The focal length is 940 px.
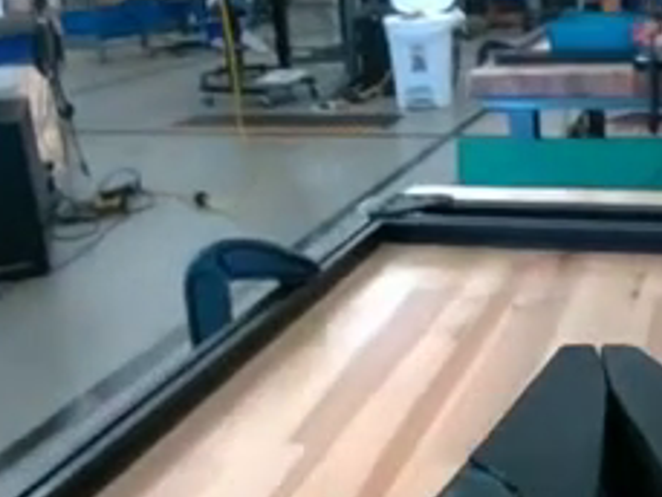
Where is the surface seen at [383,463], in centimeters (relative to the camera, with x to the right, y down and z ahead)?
(2.8, 11.0, 48.4)

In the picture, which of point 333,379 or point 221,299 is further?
point 221,299

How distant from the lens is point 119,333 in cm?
308.4

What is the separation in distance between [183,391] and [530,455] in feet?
1.68

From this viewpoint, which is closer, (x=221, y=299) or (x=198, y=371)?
(x=198, y=371)

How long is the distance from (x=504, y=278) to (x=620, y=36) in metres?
1.35

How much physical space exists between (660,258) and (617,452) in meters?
0.67

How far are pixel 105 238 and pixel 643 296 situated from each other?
141.33 inches

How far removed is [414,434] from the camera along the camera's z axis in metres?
0.51

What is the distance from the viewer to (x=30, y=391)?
2744 mm

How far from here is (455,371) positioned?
22.62 inches

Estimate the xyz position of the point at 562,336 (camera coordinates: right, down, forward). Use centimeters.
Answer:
(15.2, 5.8, 60.0)

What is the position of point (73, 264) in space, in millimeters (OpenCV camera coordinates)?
(-936, 57, 3777)

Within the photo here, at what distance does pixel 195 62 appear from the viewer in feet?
21.26

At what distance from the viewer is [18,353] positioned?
3.03 metres

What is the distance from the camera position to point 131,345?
2970 millimetres

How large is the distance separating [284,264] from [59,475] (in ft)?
0.84

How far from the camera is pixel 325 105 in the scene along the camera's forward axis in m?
6.08

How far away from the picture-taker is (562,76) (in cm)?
178.7

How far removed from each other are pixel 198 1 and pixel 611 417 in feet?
20.95
